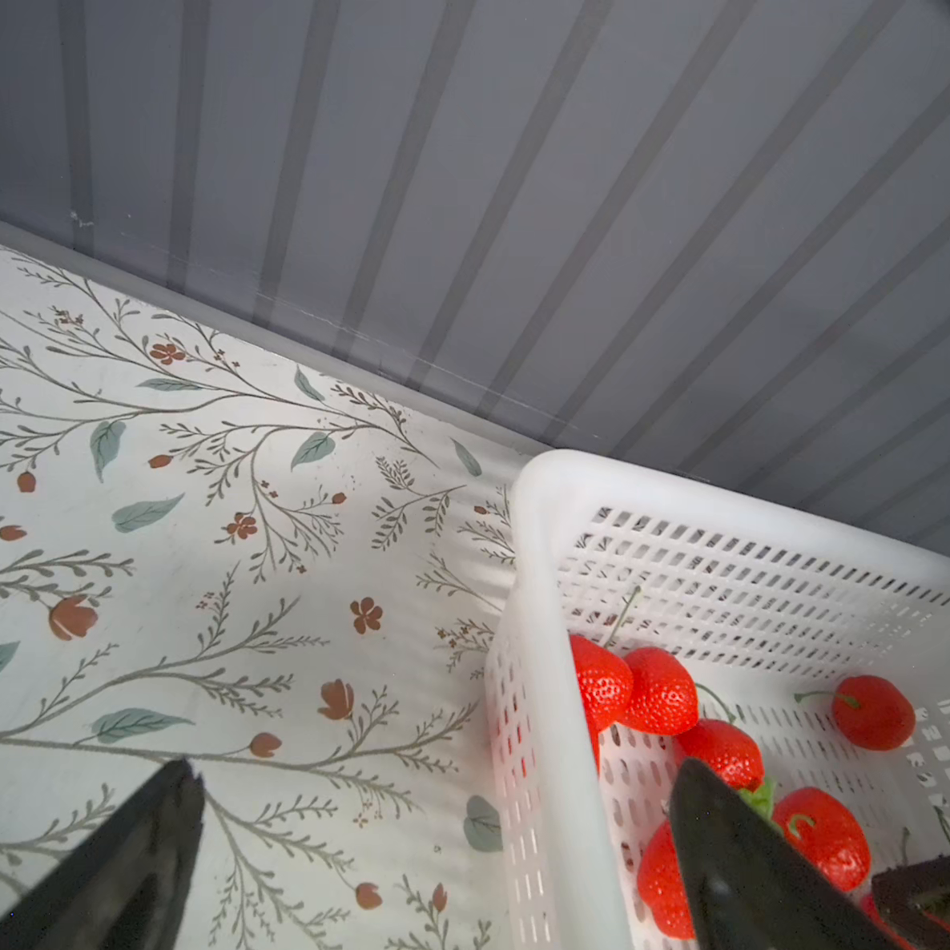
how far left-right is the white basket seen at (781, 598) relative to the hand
18.0 cm right.

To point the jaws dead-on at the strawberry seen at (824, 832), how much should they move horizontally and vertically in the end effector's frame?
17.4 cm right, 15.0 cm down.

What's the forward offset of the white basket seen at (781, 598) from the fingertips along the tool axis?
Approx. 15.9 cm.

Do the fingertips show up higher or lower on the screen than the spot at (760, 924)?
Higher.

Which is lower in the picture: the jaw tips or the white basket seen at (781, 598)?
The jaw tips.

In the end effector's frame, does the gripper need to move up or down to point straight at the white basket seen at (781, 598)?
Down.

